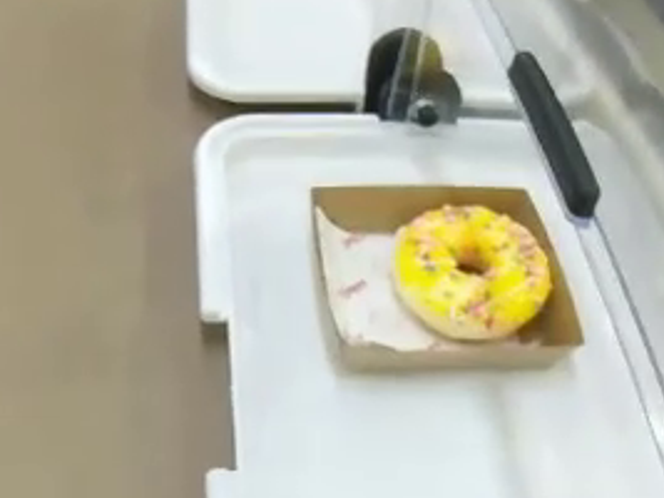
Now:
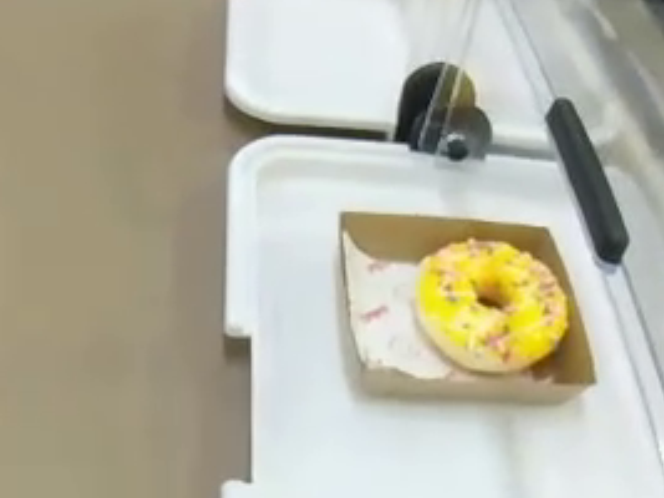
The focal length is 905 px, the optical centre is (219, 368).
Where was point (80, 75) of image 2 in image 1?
[43, 70]
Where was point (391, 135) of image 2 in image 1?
[360, 106]
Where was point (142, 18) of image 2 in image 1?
[103, 8]
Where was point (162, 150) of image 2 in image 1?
[129, 139]
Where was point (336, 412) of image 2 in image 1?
[320, 390]
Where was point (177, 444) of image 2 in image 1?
[160, 435]
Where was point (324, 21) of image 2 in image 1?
out of view
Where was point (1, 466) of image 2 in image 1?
out of view
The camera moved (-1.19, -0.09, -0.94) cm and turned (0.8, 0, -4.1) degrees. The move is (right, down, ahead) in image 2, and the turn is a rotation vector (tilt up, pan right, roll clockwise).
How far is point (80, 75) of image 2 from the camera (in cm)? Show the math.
Same point in image 1: (43, 70)
Lens distortion: too large to triangulate
Estimated depth: about 69.6 cm
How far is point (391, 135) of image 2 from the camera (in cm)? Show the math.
Same point in image 1: (360, 106)
Lens distortion: too large to triangulate
Estimated depth: about 63.8 cm
